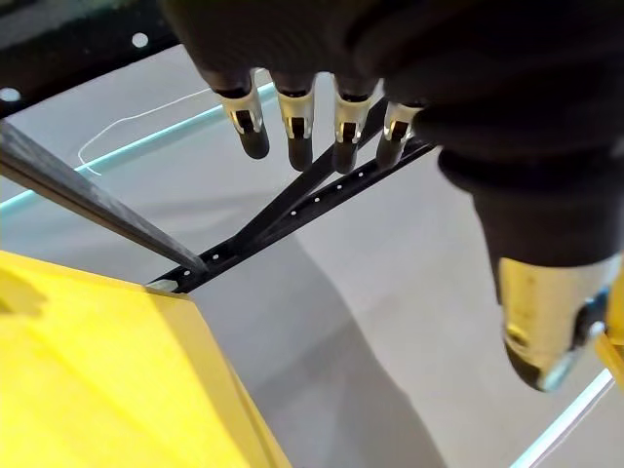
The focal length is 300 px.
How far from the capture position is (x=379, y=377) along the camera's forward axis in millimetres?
773

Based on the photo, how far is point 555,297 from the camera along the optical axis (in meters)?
0.08

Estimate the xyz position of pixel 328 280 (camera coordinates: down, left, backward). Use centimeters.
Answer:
(7.6, -2.5, -80.1)

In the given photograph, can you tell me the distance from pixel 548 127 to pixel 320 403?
31.68 inches

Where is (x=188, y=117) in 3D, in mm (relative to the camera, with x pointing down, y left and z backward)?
(-378, 366, -864)

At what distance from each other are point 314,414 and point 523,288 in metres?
0.77

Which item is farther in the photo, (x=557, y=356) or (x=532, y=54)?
(x=557, y=356)

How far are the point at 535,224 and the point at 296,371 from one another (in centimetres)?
76.4

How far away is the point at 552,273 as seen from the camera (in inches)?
2.87

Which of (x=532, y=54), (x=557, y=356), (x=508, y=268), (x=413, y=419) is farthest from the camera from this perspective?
(x=413, y=419)

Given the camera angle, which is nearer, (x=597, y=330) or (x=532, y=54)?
(x=532, y=54)

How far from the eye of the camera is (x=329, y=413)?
2.455 feet

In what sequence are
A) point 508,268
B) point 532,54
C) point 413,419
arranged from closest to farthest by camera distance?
1. point 532,54
2. point 508,268
3. point 413,419

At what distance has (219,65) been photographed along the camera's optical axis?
0.07 meters

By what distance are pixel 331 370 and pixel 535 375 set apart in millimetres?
693

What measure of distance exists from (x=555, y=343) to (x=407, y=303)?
0.74 metres

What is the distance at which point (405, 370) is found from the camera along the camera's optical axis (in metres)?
0.78

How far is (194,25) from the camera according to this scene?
6.1 centimetres

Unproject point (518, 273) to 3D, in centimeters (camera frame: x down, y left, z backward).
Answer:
(0.6, -5.1, -7.8)

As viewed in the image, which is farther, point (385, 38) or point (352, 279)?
point (352, 279)

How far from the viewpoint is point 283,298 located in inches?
30.86

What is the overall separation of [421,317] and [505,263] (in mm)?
787

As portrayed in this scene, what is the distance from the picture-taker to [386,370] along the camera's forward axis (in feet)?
2.56
